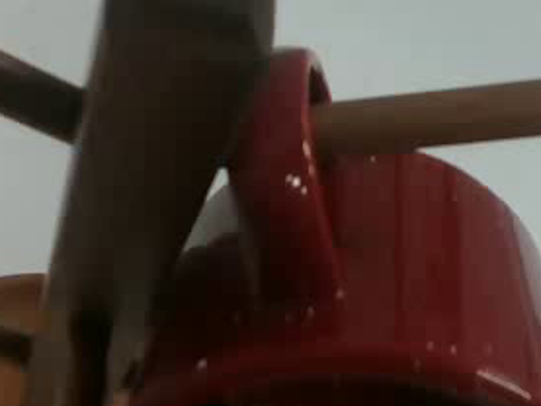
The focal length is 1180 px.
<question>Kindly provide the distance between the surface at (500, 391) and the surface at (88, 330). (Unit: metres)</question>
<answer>My estimate is 0.10 metres.</answer>
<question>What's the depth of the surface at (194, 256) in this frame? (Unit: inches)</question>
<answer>Roughly 9 inches from the viewpoint.</answer>
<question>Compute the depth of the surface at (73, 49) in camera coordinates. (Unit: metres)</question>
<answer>0.52 metres, roughly.</answer>
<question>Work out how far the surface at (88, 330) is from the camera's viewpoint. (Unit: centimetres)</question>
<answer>Looks like 25 centimetres.</answer>
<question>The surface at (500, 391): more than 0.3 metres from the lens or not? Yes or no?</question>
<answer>no</answer>
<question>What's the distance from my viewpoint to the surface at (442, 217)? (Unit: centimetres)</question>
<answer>It's 22 centimetres away.</answer>
